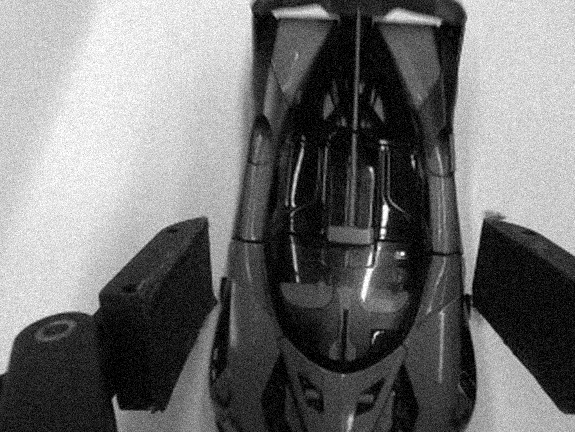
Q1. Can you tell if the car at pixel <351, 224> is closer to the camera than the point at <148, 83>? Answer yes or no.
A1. Yes

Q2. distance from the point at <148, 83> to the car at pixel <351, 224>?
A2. The car at pixel <351, 224> lies at a distance from the point at <148, 83> of about 10.9 centimetres.

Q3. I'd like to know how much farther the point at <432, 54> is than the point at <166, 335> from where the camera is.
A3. Compared with the point at <166, 335>, the point at <432, 54> is farther from the lens by 4.6 centimetres.

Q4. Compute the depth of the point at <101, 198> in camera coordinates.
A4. The point at <101, 198> appears at a camera distance of 14.3 centimetres.

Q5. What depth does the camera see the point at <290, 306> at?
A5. Seen from the camera, the point at <290, 306> lies at a depth of 10.2 centimetres.

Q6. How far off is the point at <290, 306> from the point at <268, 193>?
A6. Going straight from the point at <268, 193> to the point at <290, 306> covers 3.3 centimetres.

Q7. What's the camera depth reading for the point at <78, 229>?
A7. The scene depth at the point at <78, 229> is 14.0 centimetres.

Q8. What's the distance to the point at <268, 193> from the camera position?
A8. From where the picture was taken, the point at <268, 193> is about 11.3 centimetres away.

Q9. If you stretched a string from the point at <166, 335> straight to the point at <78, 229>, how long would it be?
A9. The point at <166, 335> and the point at <78, 229> are 8.4 centimetres apart.

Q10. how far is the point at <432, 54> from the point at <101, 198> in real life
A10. In the real scene, the point at <101, 198> and the point at <432, 54> are separated by 12.3 centimetres, point to point.

